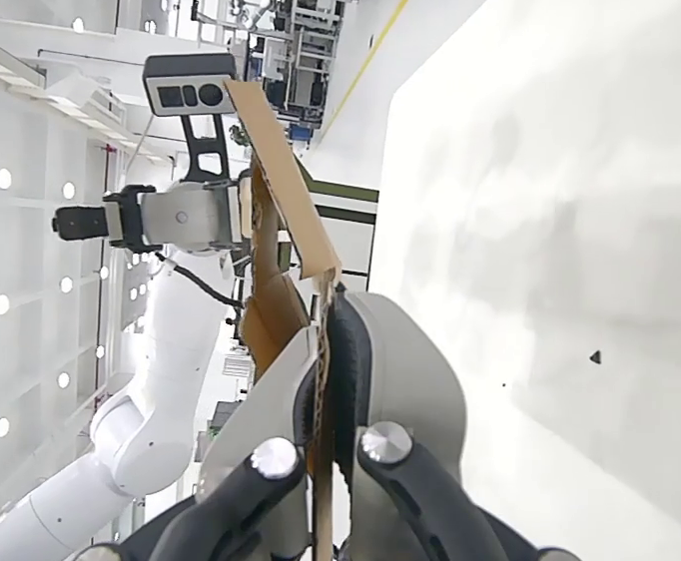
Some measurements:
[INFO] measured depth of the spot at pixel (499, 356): 14.3 inches
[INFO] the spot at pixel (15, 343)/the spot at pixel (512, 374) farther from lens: the spot at pixel (15, 343)
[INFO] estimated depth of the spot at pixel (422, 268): 21.7 inches
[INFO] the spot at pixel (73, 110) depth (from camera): 220.5 inches
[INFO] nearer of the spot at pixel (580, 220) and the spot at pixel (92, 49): the spot at pixel (580, 220)
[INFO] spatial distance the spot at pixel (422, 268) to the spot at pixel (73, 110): 246.7 inches
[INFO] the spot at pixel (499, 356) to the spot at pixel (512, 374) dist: 0.9 inches
